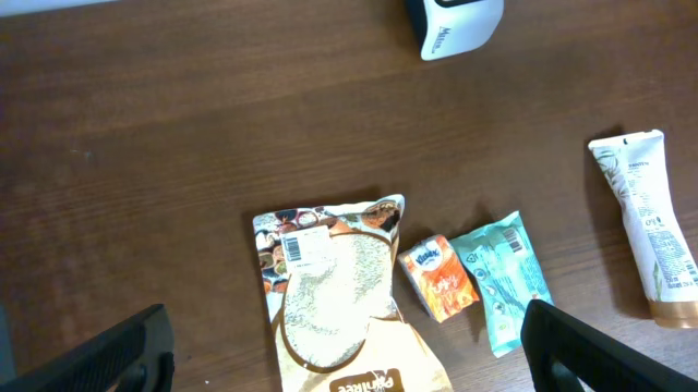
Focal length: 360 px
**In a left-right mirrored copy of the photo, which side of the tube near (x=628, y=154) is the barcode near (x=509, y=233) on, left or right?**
right

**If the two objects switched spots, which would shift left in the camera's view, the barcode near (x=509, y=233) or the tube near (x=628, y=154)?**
the tube

